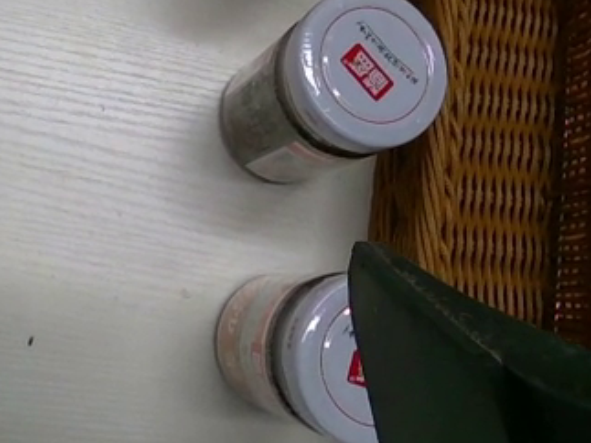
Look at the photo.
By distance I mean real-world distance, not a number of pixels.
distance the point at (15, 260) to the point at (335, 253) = 15.2 cm.
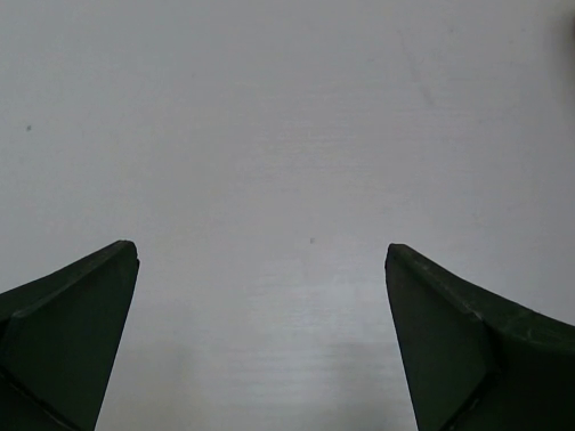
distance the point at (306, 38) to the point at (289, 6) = 3.4 cm.
